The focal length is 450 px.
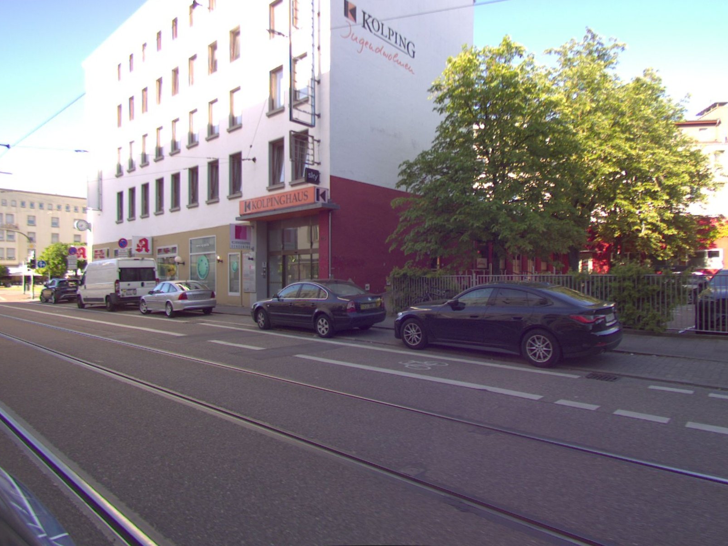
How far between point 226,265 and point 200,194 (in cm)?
455

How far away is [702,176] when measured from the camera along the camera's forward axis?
26490 mm

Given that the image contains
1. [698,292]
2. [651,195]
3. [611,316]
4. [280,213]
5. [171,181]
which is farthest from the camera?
[171,181]

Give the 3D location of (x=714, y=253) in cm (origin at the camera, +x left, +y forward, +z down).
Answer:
(-2320, 2916, -125)

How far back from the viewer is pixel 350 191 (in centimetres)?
1826

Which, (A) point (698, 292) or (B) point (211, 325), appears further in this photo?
(B) point (211, 325)

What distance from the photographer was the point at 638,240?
90.5 ft

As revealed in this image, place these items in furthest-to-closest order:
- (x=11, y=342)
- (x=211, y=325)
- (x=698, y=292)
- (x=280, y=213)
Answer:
(x=280, y=213)
(x=211, y=325)
(x=11, y=342)
(x=698, y=292)

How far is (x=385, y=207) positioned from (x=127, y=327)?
10868 millimetres

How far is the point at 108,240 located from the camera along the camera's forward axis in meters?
33.6

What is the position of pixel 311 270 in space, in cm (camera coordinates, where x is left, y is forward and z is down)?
(217, 1886, -12)

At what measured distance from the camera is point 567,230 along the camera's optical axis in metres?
16.7

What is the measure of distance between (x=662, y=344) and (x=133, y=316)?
1986 cm

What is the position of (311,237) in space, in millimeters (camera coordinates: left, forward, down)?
(2169, 18886, -1440)

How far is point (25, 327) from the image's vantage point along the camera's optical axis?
15.4 m

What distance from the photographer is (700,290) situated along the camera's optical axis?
9.46 metres

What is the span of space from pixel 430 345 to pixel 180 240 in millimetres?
20399

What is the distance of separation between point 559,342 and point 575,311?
585mm

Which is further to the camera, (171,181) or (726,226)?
(726,226)

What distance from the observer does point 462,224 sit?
1436cm

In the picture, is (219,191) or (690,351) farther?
(219,191)

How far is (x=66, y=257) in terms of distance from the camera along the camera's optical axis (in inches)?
1598

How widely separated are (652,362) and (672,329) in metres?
2.73
